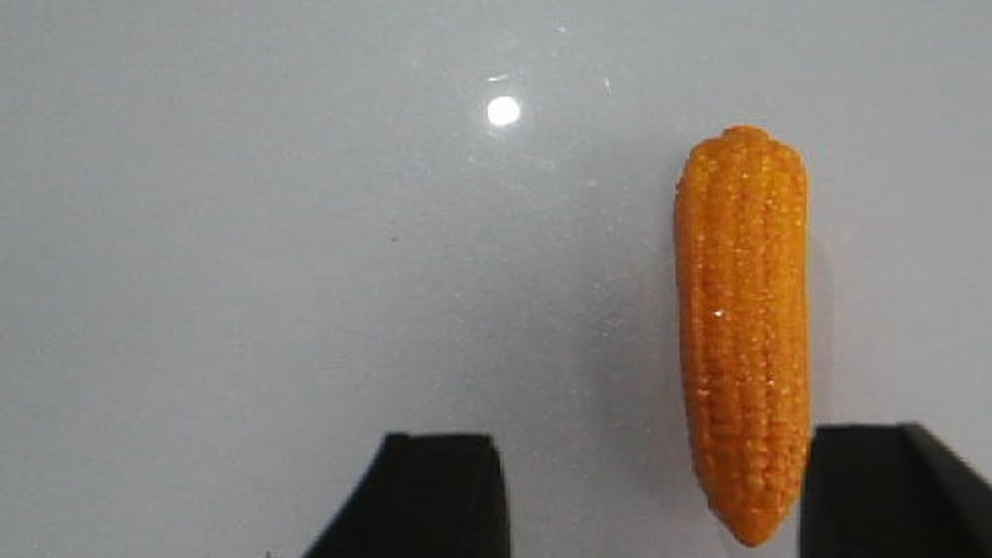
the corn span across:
40 millimeters
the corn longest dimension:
136 millimeters
